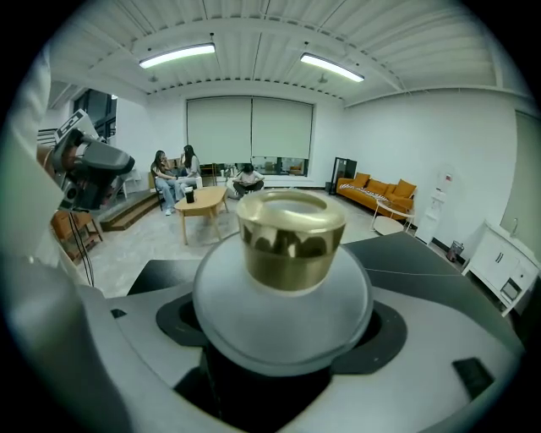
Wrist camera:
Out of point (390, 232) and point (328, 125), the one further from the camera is point (328, 125).
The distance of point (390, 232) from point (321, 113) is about 361 centimetres.
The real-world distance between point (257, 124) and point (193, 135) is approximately 179 centimetres.
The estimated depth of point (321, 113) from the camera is 300 centimetres.
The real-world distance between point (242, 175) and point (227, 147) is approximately 128 centimetres.
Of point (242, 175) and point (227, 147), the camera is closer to point (242, 175).
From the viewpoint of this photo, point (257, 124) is 308 centimetres away.
